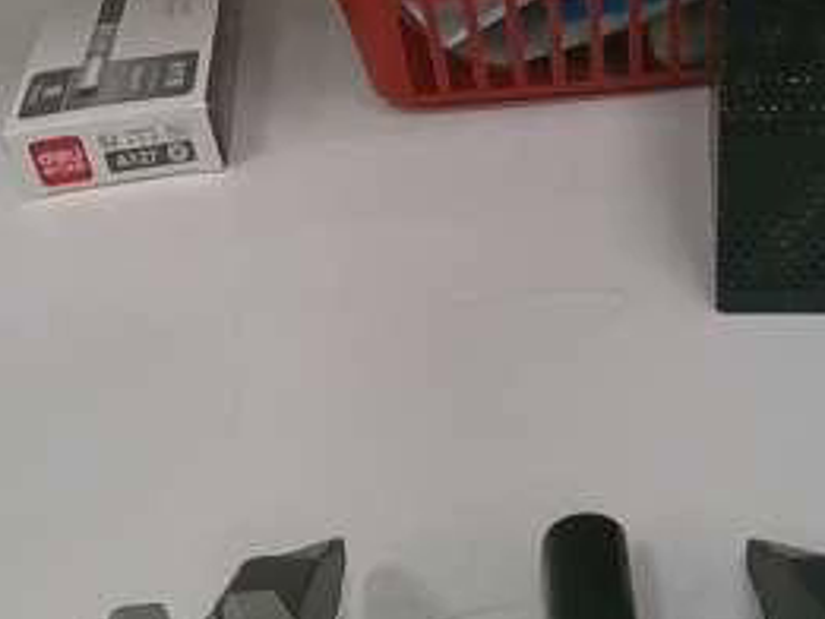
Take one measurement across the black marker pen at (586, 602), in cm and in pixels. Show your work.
Actual size ≈ 1.3 cm
Edge pixels: (552, 607), (630, 596)
Size in pixels = √((630 - 552)² + (607 - 596)²) = 79 px
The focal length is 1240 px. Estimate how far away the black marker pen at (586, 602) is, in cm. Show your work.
Distance = focal length · actual size / size in pixels = 1240 · 1.3 / 79 = 20.4 cm
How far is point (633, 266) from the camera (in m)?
0.301
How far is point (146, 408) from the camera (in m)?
0.280
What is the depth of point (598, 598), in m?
0.208
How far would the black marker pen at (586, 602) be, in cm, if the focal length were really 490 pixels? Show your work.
Distance = focal length · actual size / size in pixels = 490 · 1.3 / 79 = 8.1 cm
